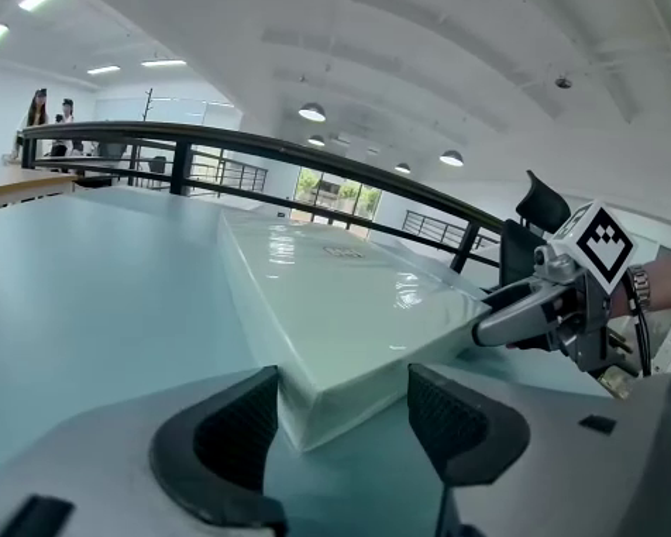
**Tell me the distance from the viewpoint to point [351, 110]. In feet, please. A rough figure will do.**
17

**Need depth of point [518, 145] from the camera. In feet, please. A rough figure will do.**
11

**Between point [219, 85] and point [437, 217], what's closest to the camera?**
point [219, 85]

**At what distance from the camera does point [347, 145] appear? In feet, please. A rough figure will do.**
21

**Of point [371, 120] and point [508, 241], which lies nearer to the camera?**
point [508, 241]

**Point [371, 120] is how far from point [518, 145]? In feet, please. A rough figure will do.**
13

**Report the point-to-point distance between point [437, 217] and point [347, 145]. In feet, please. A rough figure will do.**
12

